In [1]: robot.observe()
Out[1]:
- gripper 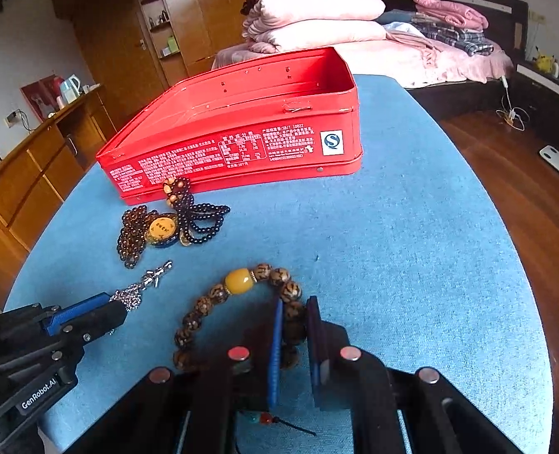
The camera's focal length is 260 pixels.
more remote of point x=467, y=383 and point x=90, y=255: point x=90, y=255
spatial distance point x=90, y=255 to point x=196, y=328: 17 cm
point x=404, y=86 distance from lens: 92 cm
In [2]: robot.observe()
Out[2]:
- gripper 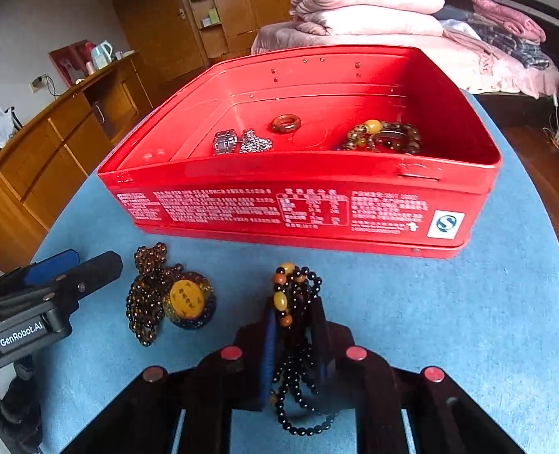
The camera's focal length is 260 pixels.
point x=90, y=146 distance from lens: 93 cm
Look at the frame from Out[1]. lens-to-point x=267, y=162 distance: 19 cm
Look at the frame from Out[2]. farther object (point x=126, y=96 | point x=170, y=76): point x=170, y=76
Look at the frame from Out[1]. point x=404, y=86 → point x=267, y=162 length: 109 cm
